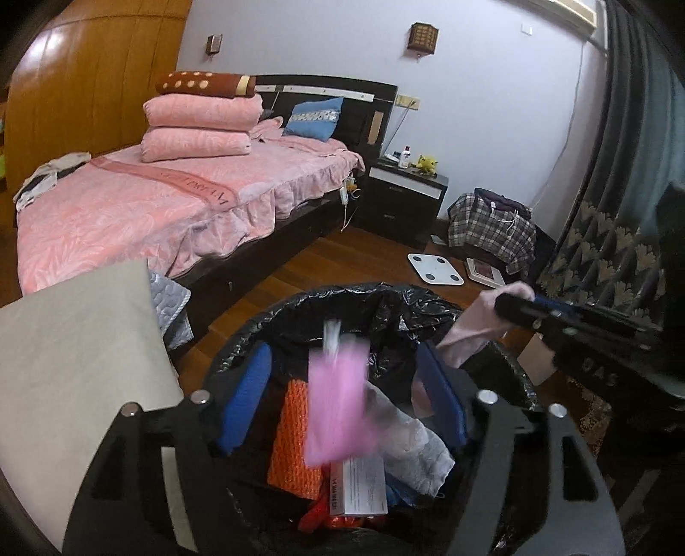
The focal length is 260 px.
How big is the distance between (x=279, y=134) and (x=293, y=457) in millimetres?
1956

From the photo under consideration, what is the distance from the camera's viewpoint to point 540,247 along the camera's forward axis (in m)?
1.433

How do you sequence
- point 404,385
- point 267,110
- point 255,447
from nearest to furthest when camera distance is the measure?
point 255,447 → point 404,385 → point 267,110

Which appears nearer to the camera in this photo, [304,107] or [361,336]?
[361,336]

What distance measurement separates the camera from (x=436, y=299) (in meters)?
0.317

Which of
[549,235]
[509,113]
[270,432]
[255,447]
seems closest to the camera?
[255,447]

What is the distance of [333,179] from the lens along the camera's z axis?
1403mm

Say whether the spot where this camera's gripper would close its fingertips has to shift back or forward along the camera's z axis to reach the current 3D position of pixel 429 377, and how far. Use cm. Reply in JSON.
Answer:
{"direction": "back", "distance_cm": 3.2}

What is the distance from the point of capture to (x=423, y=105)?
1497 millimetres

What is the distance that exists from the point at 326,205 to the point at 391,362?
117.5cm

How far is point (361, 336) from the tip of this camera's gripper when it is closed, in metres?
0.220

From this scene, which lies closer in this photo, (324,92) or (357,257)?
(357,257)

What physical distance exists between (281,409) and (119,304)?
0.248 metres

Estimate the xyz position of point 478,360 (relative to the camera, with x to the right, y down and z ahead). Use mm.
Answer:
(161, 96, 280)

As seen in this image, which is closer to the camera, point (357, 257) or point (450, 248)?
point (357, 257)

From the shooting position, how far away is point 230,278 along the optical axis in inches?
34.76

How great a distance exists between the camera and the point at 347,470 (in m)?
0.229

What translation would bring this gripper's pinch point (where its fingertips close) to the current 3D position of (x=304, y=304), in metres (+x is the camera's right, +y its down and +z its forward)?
(-0.045, -0.009, 0.164)

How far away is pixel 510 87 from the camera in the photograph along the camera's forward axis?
1168 millimetres

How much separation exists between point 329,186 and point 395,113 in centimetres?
85.6

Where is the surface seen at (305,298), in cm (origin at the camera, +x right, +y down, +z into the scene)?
(-4.4, 1.9, 29.4)

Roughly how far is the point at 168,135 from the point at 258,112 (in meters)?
0.460

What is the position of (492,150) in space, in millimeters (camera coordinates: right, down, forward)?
(1031, -911, 1461)

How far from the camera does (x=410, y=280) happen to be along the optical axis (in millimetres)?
1356

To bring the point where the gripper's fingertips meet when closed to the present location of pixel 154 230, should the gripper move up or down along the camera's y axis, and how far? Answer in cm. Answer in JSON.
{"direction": "up", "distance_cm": 16.5}

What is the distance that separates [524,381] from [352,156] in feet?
5.558

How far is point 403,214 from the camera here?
1.583 m
